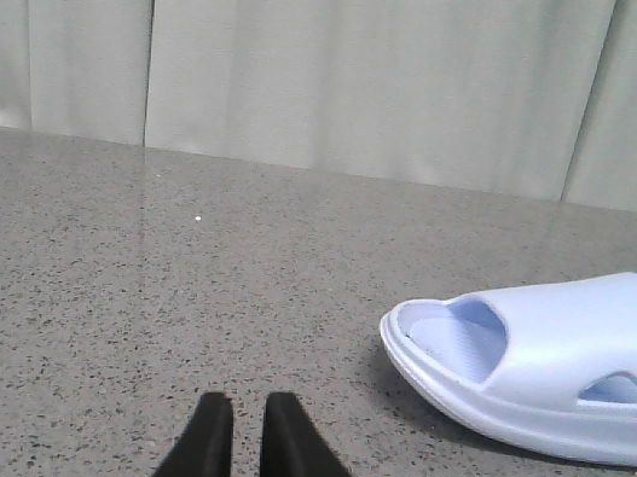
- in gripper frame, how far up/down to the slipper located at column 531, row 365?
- down: 49 mm
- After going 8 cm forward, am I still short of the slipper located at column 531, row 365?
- yep
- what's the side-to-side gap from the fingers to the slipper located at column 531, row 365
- right: 113 mm
